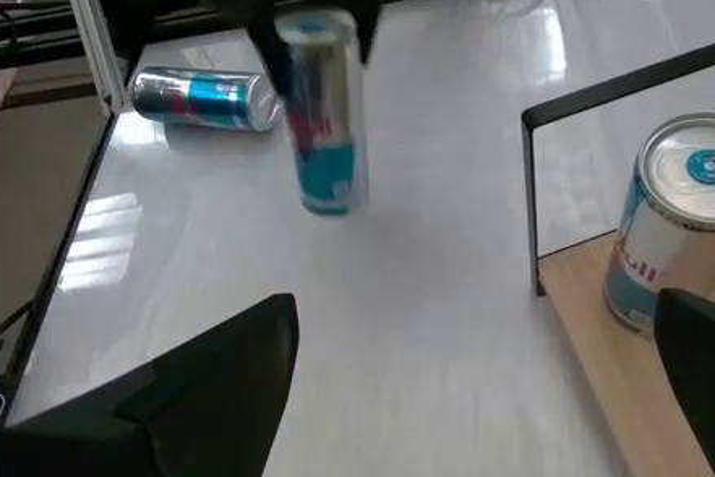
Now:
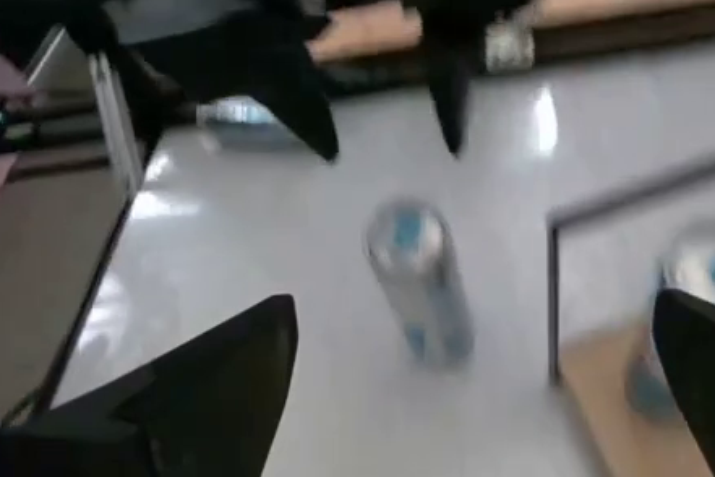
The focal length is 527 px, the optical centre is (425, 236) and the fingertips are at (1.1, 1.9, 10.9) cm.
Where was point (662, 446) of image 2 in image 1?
[638, 351]
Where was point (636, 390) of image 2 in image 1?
[613, 294]
